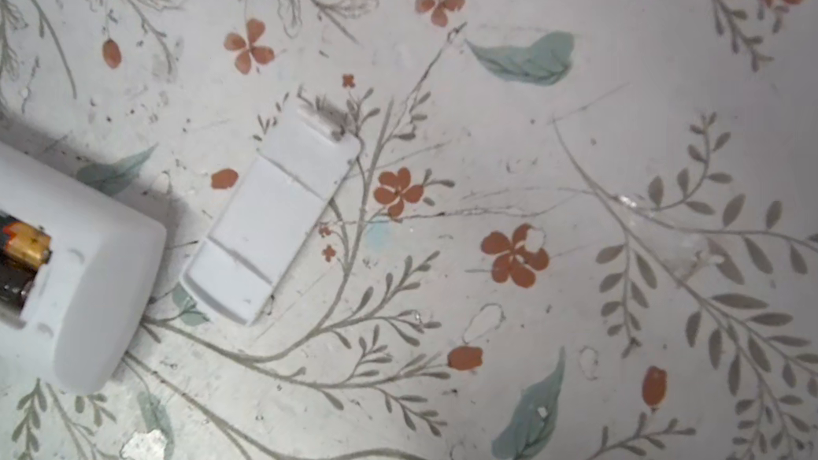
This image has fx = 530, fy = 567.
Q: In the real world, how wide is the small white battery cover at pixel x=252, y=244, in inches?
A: 1.0 inches
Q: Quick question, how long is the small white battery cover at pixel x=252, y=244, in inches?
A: 2.4 inches
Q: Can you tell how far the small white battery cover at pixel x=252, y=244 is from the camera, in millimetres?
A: 150 millimetres
